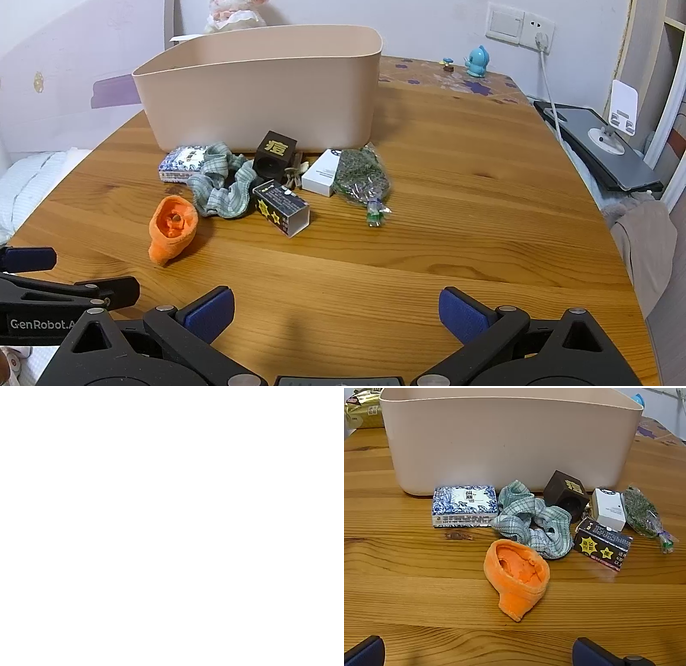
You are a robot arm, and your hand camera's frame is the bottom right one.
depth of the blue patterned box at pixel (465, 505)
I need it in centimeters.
about 28.9 cm
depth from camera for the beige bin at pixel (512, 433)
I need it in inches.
about 11.4 in
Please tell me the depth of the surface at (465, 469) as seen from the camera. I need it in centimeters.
about 31.1 cm
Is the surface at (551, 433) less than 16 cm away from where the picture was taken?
no
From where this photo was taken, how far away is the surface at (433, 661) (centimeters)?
about 18.2 cm
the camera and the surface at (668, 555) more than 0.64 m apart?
no
